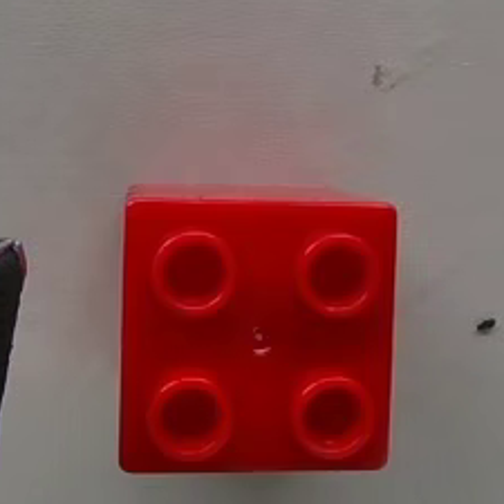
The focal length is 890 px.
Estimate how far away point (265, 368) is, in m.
0.102
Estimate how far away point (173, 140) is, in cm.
12.6
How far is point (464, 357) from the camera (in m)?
0.125
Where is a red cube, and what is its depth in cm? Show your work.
Pixel: (256, 368)
Endpoints: (254, 469), (261, 190)
Span in pixels = sqrt((261 - 254)**2 + (469 - 190)**2) = 279 px
Physical span ~ 3.2 cm
Depth = focal length * physical span / span in pixels = 890 * 3.2 / 279 = 10.2 cm
